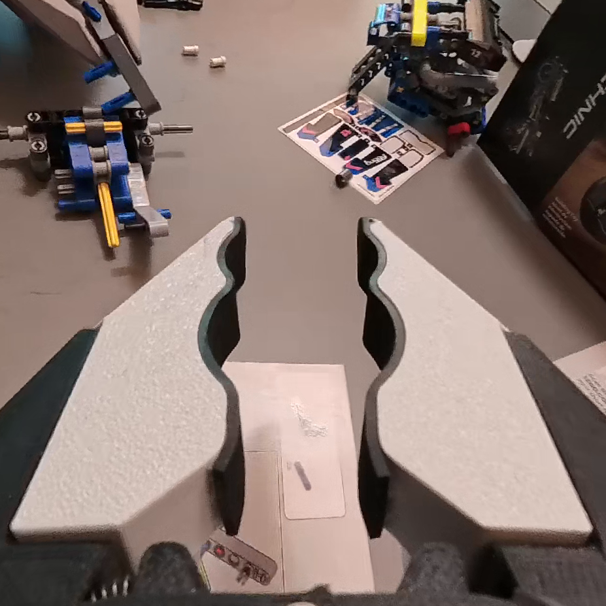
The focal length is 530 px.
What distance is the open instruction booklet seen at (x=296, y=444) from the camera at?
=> 20.6 centimeters
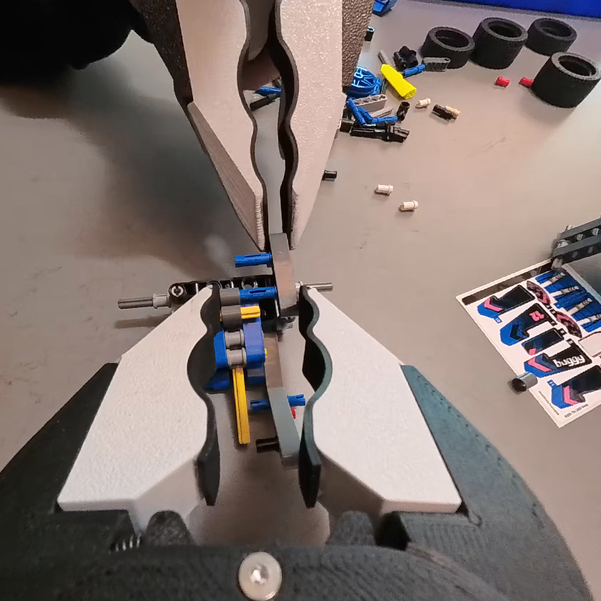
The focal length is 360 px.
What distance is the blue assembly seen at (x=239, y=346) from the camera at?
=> 14.9 centimeters
